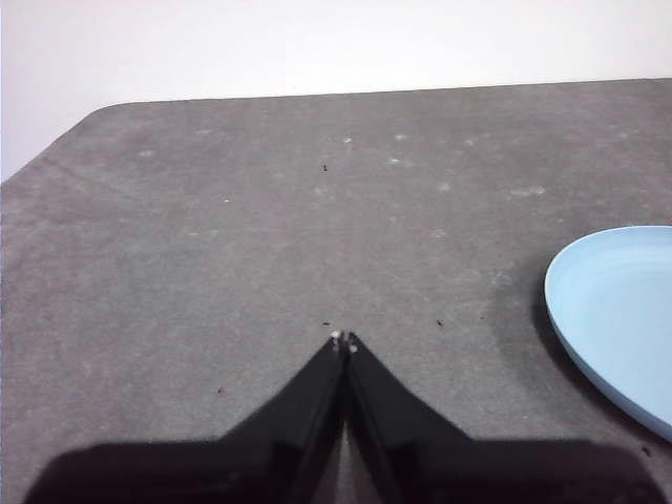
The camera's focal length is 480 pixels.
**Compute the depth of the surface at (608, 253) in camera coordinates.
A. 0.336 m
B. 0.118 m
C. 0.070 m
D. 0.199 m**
A

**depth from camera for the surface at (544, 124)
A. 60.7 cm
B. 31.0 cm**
A

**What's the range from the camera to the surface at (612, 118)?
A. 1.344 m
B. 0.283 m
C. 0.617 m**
C

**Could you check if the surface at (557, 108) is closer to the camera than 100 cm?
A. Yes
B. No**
A

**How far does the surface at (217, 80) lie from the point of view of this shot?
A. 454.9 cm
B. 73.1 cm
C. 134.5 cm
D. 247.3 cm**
B

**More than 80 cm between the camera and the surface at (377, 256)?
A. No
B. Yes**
A

